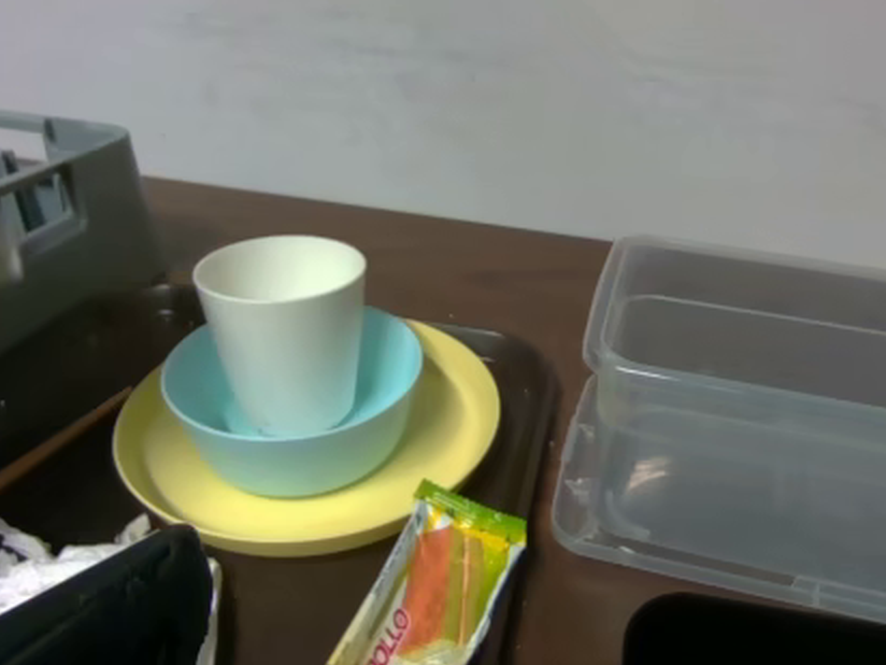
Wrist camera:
- If I draw an arrow from the gripper to the snack wrapper, does it point left or right?
(A) right (B) left
- B
- Would a small pan to the right move the black tray at 293,599 closer to the edge of the picture?
(A) yes (B) no
- A
- Turned upside down, would this picture show the snack wrapper on the gripper's left?
(A) no (B) yes
- A
